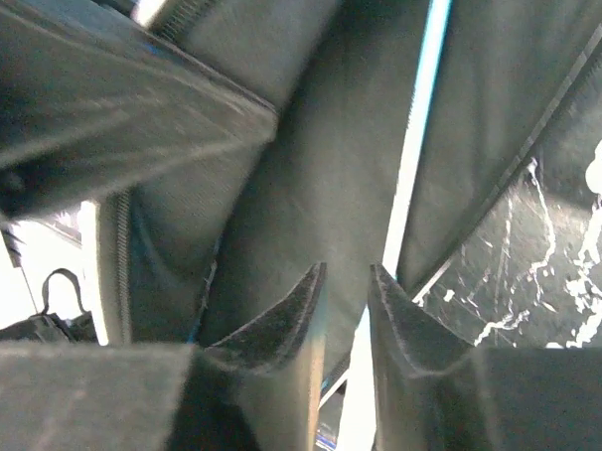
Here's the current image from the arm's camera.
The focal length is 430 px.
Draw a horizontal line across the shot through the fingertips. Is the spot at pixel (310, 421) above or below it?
The spot at pixel (310, 421) appears below the fingertips in the shot.
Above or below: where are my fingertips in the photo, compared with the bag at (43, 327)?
The fingertips appear above the bag at (43, 327) in the photo.
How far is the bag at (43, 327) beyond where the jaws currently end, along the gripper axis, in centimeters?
10.3 cm in the pointing direction.
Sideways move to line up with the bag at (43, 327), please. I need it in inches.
11.7 in to the left, more or less.
